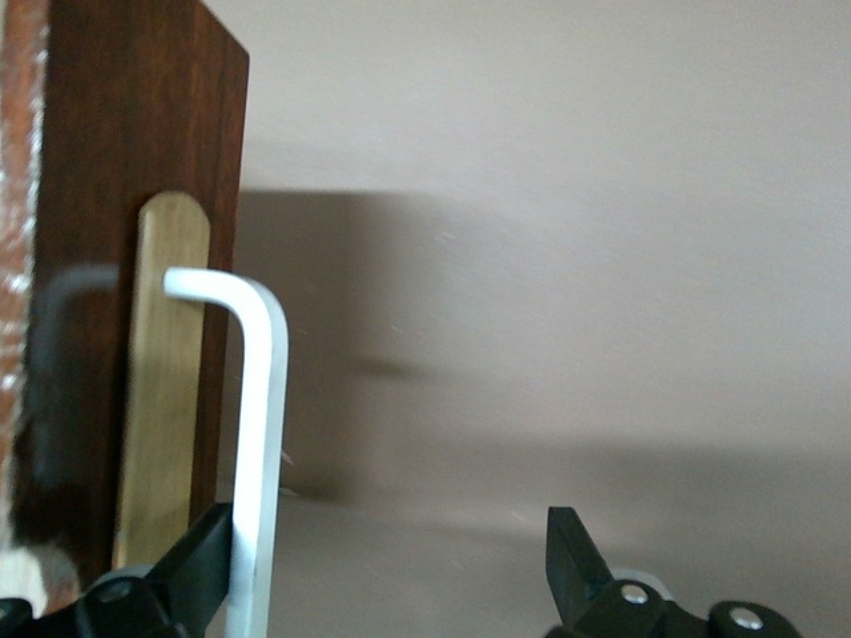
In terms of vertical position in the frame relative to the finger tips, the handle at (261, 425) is further up.
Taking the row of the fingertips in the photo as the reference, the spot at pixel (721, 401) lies above it.
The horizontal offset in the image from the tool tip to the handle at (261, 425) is 0.032 m left.
